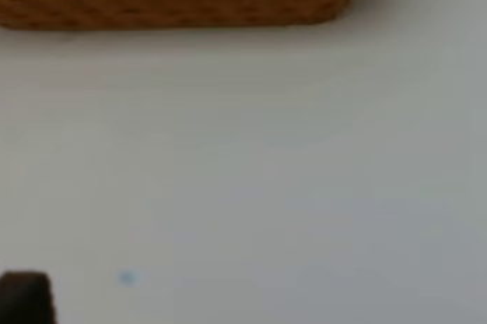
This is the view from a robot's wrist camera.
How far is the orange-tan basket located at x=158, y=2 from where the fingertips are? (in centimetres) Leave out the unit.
41.2

